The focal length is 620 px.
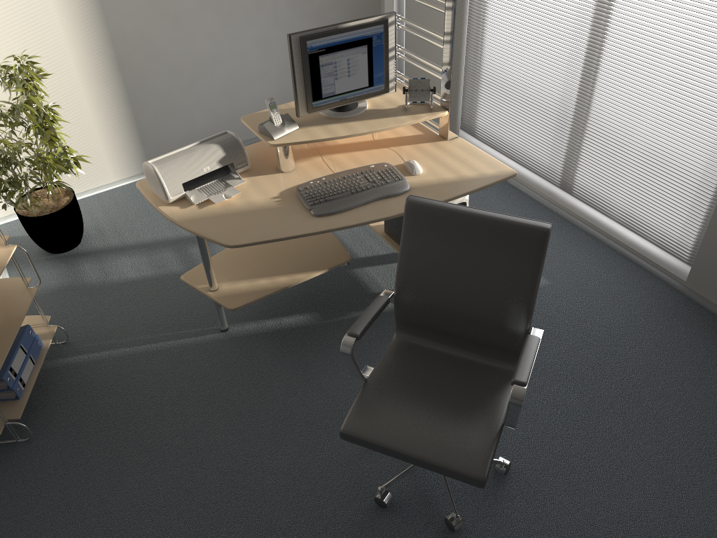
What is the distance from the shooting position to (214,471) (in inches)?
99.2

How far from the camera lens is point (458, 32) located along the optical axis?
8.91 ft

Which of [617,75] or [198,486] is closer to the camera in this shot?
[198,486]

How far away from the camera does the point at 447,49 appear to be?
110 inches

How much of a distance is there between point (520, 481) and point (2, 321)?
2277 mm

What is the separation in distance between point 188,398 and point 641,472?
1.93 meters

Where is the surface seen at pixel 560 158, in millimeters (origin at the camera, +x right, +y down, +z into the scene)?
(1209, -660, 3716)

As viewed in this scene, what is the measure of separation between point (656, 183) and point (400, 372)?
188 cm

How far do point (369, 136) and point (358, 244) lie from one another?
2.43ft

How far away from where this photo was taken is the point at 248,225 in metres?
2.56

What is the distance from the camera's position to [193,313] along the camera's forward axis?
3.24 m

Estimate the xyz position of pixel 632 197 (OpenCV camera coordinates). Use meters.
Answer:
(1.49, -0.39, 3.37)

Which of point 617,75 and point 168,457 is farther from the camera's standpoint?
point 617,75

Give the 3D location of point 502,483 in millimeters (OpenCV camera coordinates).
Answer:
(563, 837, 2430)

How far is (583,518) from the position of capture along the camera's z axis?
230 centimetres

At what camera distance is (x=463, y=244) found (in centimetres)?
207

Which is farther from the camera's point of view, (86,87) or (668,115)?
(86,87)

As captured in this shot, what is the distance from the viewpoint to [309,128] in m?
2.86

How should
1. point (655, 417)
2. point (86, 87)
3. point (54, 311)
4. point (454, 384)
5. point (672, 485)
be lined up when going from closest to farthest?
point (454, 384)
point (672, 485)
point (655, 417)
point (54, 311)
point (86, 87)

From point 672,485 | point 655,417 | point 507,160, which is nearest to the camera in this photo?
point 672,485

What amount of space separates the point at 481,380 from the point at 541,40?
7.30ft

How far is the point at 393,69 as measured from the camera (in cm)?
293

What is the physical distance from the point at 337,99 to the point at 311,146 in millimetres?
285
